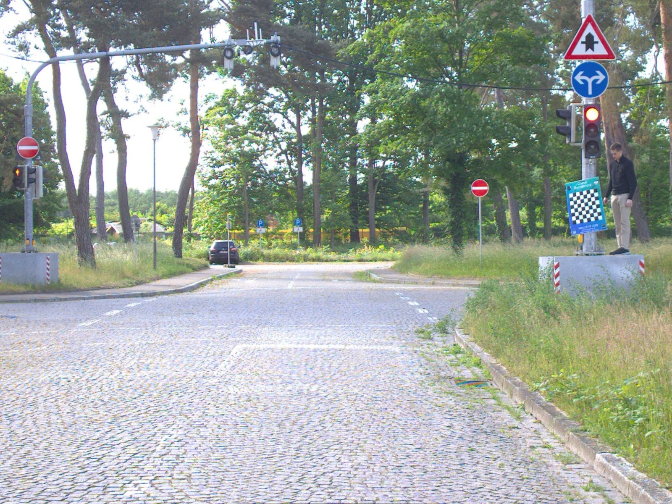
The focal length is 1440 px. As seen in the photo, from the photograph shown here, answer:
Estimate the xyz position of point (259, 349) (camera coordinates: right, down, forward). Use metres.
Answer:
(-1.02, 1.29, 19.21)

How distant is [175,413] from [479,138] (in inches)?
1520

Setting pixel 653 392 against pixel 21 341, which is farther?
pixel 21 341

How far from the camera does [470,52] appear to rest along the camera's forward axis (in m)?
53.6

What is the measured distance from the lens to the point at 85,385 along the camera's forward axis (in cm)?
1500

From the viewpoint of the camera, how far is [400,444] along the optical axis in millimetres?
10705

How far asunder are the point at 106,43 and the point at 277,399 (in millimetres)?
29328

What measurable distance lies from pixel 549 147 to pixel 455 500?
44.0 metres

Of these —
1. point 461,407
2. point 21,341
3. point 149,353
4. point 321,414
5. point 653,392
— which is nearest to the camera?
point 653,392

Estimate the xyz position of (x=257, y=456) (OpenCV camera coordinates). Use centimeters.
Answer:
(-54, 140, 993)

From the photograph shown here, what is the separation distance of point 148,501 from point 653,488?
10.1 feet

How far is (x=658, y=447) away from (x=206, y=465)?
3.07 m

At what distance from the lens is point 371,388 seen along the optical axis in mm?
14508

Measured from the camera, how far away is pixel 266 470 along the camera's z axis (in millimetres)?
9511

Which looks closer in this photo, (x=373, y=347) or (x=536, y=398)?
(x=536, y=398)

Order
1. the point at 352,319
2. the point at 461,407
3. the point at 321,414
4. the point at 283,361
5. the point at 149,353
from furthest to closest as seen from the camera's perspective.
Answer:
the point at 352,319 → the point at 149,353 → the point at 283,361 → the point at 461,407 → the point at 321,414

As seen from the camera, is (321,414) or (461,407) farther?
(461,407)

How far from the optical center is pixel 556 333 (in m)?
16.2

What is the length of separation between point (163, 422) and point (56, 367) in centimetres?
638

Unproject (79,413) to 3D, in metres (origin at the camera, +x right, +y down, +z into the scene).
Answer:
(-2.22, 1.39, 12.48)

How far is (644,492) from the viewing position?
8.82 meters

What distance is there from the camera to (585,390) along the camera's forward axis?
478 inches

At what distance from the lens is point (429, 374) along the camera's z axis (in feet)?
53.7
